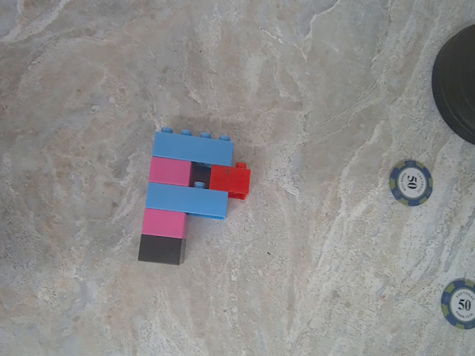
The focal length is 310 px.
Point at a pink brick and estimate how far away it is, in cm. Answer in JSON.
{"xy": [163, 222], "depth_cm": 24.5}
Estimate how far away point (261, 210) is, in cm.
28.2
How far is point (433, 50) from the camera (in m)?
0.31
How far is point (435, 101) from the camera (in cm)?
30.2
